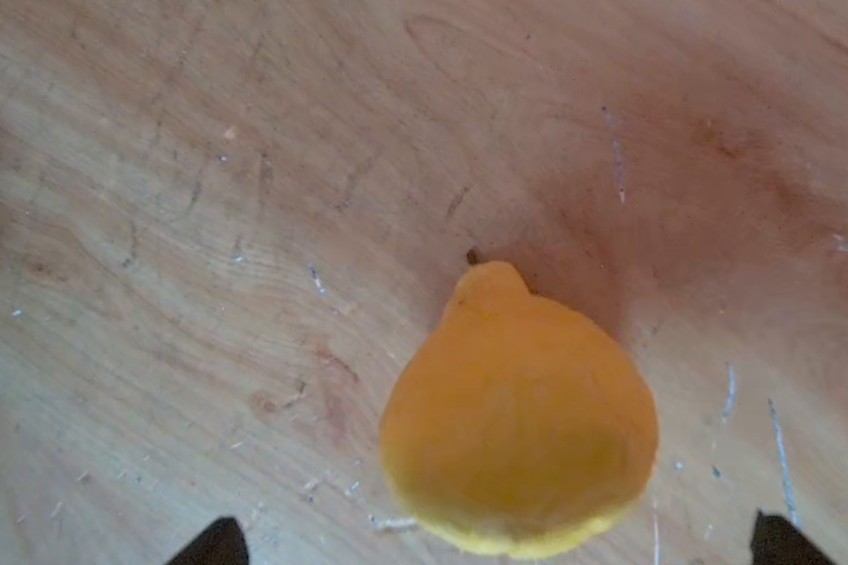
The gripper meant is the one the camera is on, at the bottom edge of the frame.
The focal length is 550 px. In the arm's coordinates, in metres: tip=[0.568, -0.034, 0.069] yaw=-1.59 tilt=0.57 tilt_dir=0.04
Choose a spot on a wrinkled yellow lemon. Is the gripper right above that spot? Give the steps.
Wrinkled yellow lemon: at (517, 432)
Where the gripper would land: (490, 544)
Gap right in the image ≈ 0.005 m
Gap up in the image ≈ 0.018 m
Image right, in the arm's axes = (cos(yaw), sin(yaw)) = (cos(-1.59), sin(-1.59)) = (-0.019, -1.000)
Image up, in the arm's axes = (-sin(yaw), cos(yaw)) = (1.000, -0.019)
Move = gap right * image right + gap up * image up = 0.005 * (-0.019, -1.000) + 0.018 * (1.000, -0.019) = (0.018, -0.005) m
Target = tip + move = (0.568, -0.034) + (0.018, -0.005) = (0.586, -0.039) m
Length of the move = sqrt(0.018^2 + (-0.005)^2) = 0.019 m
Lined up (within 0.02 m)? 0.019 < 0.02, so yes
